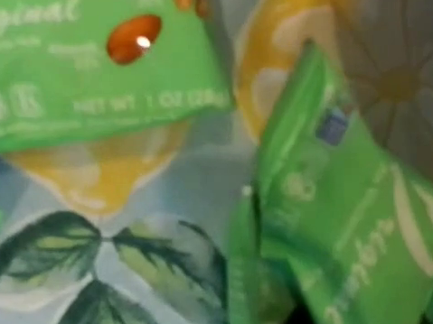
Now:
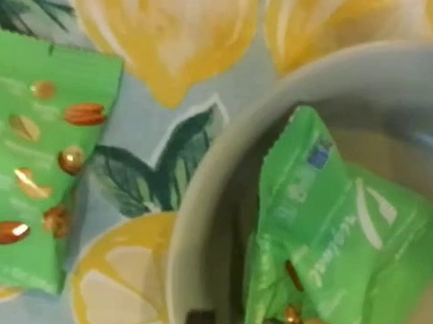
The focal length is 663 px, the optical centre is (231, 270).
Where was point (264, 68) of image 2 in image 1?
out of view
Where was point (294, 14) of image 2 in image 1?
out of view
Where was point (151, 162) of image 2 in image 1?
out of view
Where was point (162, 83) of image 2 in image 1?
out of view
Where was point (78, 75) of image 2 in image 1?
out of view
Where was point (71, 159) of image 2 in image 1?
out of view
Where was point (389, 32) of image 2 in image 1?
out of view
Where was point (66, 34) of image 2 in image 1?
out of view
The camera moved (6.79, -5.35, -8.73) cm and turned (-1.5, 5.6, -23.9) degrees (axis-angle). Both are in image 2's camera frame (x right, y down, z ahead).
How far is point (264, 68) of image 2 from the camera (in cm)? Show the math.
In image 1: out of view, so can't triangulate
Depth by eye: about 24.9 cm
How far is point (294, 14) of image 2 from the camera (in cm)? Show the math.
In image 1: out of view, so can't triangulate
Depth by eye: about 24.5 cm
